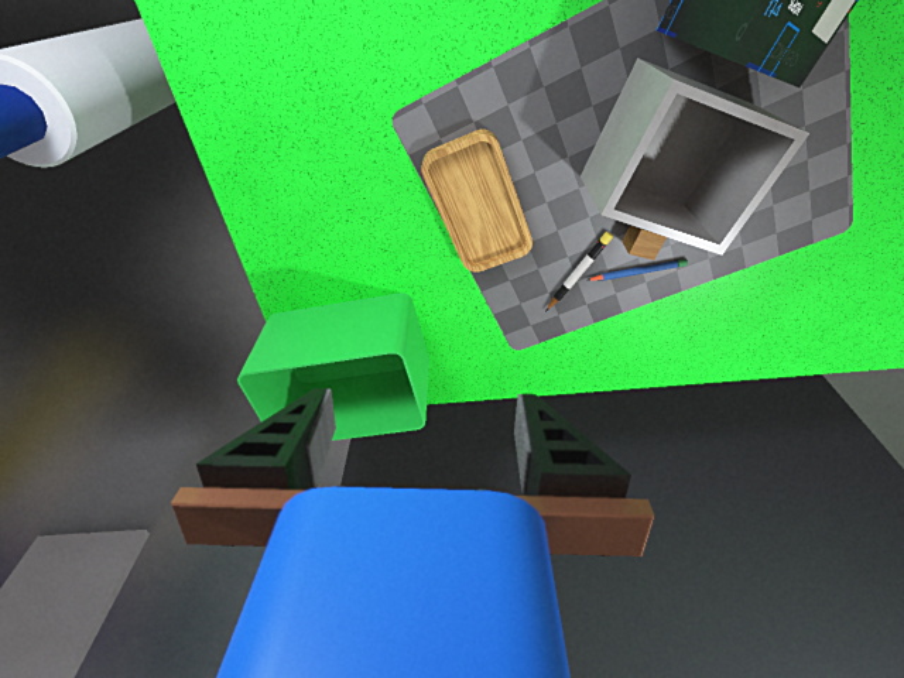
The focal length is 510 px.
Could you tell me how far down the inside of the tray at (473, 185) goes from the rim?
0.009 m
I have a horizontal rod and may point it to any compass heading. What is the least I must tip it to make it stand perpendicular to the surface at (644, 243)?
89 deg
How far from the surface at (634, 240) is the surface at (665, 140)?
0.090 m
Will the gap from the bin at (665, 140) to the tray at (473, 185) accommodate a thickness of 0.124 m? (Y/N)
N
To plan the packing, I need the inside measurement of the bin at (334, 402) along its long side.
0.163 m
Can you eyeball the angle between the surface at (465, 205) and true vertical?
90 deg
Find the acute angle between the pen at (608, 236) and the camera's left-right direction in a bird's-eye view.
60 deg
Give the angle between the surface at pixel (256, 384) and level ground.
90 deg
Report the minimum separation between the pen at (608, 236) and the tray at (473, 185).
0.057 m
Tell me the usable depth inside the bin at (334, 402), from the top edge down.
0.100 m
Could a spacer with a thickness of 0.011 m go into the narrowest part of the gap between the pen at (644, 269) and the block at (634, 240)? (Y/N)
Y
